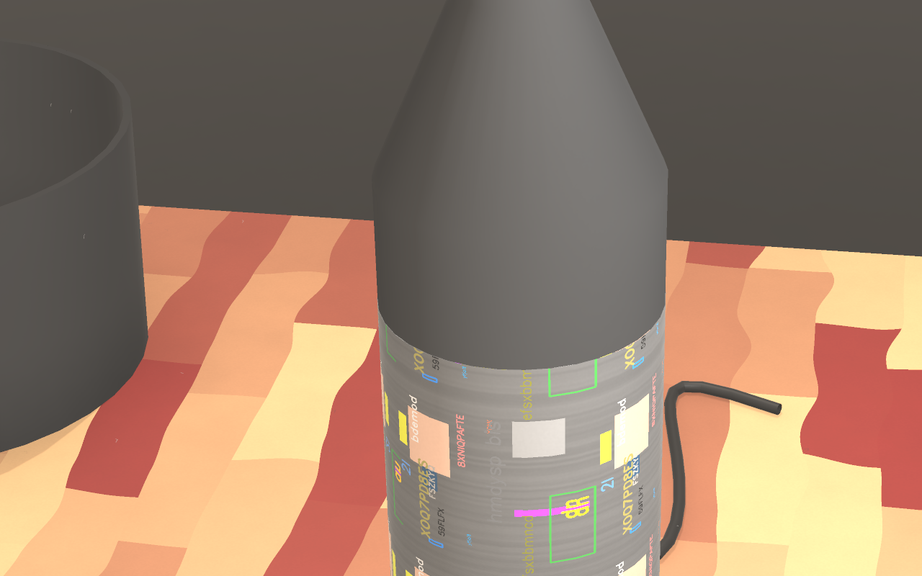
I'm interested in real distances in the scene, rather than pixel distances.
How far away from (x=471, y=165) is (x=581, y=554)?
0.376ft

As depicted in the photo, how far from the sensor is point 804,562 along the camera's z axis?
0.751 meters

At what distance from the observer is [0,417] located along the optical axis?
32.02 inches

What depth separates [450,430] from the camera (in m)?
0.587

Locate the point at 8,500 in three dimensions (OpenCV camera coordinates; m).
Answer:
(-0.157, 0.073, 0.794)

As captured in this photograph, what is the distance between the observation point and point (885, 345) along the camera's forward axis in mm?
870

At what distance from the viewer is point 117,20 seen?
2958mm

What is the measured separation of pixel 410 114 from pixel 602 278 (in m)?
0.063

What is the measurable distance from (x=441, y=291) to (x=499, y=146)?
0.041m

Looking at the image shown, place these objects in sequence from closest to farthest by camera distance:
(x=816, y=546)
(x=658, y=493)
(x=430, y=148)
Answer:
(x=430, y=148), (x=658, y=493), (x=816, y=546)

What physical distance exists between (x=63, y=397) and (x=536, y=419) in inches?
11.66

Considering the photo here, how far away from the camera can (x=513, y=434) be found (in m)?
0.582

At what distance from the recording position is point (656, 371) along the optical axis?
1.967ft

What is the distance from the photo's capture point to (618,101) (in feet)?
1.854

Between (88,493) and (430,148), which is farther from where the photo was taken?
(88,493)

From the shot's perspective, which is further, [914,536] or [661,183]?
[914,536]

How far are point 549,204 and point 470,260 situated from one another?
2.4 centimetres

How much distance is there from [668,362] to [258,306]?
16.6 cm

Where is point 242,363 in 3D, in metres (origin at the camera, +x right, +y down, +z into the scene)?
(-0.083, 0.029, 0.870)

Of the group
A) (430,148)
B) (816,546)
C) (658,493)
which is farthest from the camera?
(816,546)

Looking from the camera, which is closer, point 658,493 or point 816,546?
point 658,493

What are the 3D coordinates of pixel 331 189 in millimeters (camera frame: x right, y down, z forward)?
(-142, -109, 2522)

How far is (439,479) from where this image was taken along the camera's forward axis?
59.8 cm
